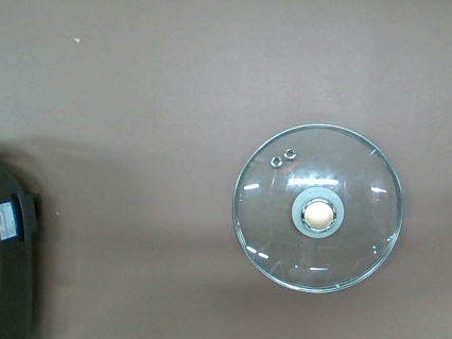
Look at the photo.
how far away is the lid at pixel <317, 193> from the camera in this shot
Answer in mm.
569 mm

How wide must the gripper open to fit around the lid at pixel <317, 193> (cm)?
23.9 cm

